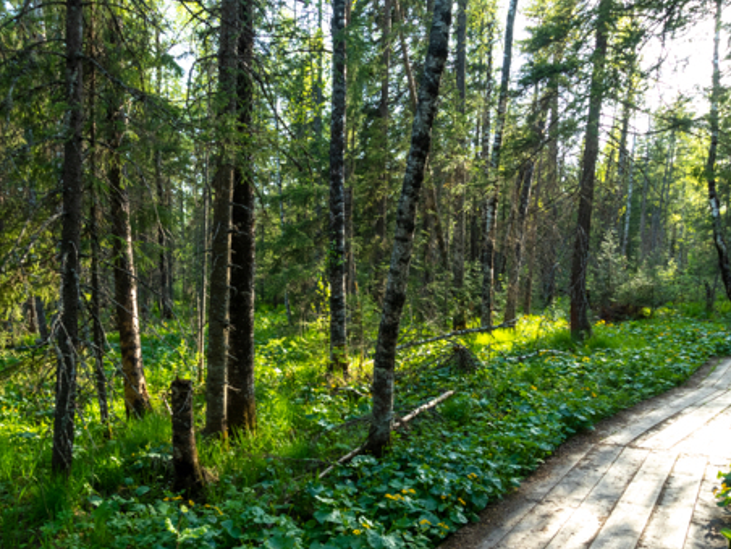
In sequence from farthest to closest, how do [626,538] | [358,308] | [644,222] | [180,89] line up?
[644,222] → [358,308] → [180,89] → [626,538]

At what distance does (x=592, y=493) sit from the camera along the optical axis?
4.87 m

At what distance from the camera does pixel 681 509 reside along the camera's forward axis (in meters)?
4.48

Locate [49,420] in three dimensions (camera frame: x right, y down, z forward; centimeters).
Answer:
(-410, 192, 679)

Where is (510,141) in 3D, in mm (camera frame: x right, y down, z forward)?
(3238, -2878, 12500)

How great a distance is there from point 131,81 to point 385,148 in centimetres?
691

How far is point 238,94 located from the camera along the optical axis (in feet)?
18.8

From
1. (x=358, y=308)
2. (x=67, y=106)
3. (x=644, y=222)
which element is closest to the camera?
(x=67, y=106)

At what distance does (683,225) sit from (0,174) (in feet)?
151

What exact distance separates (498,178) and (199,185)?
30.1ft

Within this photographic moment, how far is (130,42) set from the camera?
18.8 ft

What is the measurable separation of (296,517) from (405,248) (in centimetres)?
276

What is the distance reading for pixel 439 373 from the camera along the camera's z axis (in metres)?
9.21

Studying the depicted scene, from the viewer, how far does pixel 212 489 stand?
4.71 metres

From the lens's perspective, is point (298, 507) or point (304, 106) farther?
point (304, 106)

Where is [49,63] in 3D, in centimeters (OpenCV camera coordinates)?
(-288, -187, 513)

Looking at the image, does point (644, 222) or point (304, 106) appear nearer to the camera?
point (304, 106)

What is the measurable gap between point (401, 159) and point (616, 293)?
11.5 metres

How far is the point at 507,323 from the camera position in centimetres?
1328

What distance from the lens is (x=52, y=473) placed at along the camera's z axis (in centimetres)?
497

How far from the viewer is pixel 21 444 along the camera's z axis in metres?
6.17

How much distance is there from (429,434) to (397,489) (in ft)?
5.16

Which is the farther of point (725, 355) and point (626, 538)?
point (725, 355)
